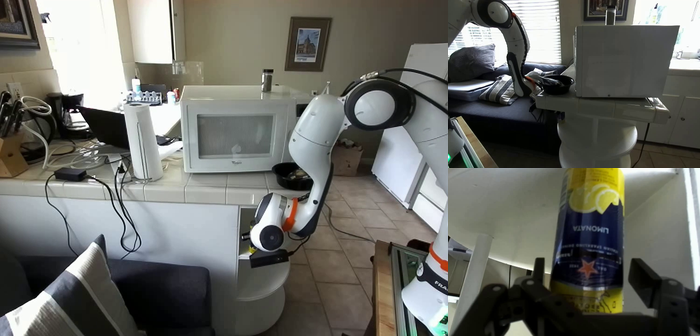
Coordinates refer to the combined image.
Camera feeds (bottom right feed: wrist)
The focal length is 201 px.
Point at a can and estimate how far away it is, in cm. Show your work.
Pixel: (589, 225)
Opposite edges: (555, 235), (623, 236)
Apparent size = sqrt((623 - 555)^2 + (236 - 235)^2) = 68 px
Real size ≈ 5.3 cm
Depth = focal length * real size / apparent size = 201 * 5.3 / 68 = 15.7 cm
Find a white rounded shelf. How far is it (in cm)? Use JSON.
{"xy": [504, 207], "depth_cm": 28.2}
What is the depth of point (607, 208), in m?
0.154
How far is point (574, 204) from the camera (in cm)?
16.1
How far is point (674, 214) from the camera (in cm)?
17.6
